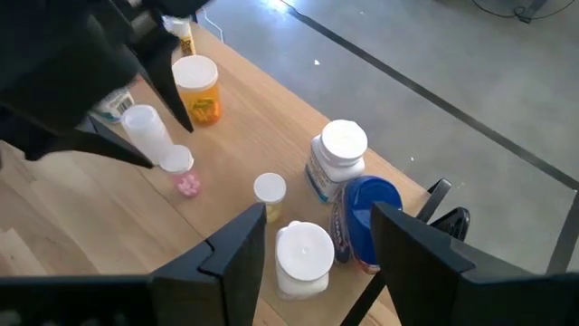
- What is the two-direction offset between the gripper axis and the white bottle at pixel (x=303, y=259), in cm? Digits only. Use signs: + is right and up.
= (-0.5, -6.9)
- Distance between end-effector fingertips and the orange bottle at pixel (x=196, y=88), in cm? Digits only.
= 22.2
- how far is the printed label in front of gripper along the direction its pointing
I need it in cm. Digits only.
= 15.2
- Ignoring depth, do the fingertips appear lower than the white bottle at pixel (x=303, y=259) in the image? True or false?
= false
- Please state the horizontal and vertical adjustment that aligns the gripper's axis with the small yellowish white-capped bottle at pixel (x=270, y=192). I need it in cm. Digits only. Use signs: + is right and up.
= (-3.0, -5.0)
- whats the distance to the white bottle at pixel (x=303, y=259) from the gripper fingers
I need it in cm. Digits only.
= 9.2
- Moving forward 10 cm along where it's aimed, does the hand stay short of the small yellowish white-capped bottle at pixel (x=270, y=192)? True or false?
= true
